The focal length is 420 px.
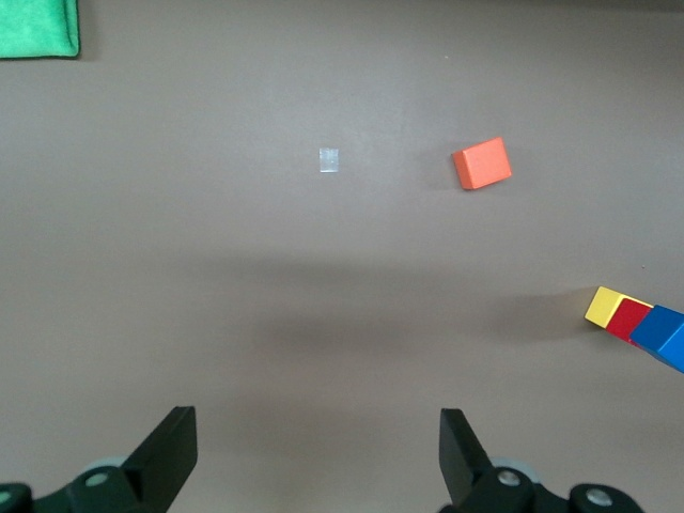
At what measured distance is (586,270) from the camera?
56.4 cm

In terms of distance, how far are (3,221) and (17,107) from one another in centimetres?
15.0

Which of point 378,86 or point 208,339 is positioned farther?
point 208,339

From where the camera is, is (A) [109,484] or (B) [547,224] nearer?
(A) [109,484]

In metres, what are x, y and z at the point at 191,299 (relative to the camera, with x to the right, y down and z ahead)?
(-0.211, 0.053, 0.569)

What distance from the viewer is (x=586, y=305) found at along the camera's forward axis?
0.574 m

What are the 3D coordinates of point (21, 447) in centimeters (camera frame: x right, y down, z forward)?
(-47.9, 27.6, 60.9)

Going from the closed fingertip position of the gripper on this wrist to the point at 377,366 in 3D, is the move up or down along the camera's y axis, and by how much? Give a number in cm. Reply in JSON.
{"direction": "down", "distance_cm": 8.7}

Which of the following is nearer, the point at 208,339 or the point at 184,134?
the point at 184,134

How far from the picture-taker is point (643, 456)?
61.9cm

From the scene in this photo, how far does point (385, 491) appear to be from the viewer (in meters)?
0.627

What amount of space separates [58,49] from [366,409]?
613 mm

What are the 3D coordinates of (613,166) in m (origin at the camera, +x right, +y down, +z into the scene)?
(0.352, -0.125, 0.538)

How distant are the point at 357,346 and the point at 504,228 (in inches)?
10.15

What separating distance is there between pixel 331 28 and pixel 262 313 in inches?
14.87

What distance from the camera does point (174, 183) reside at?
0.539m

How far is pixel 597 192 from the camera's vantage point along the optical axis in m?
0.545

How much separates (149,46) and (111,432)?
1.761ft

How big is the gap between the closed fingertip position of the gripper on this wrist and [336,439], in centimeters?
48.9

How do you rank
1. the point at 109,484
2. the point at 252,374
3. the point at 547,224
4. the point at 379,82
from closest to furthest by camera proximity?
the point at 109,484
the point at 379,82
the point at 547,224
the point at 252,374

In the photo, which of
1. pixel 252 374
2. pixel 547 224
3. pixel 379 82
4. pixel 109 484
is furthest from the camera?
pixel 252 374

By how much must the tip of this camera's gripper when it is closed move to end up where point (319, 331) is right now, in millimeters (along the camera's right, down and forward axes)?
(-26, 36, 414)

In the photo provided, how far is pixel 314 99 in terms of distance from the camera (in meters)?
0.521

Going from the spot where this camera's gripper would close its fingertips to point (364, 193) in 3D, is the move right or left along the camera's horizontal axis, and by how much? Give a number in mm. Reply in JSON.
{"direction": "right", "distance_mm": 36}

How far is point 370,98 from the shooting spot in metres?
0.521

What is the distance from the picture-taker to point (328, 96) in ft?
1.706

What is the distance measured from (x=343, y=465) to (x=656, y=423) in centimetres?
46.9
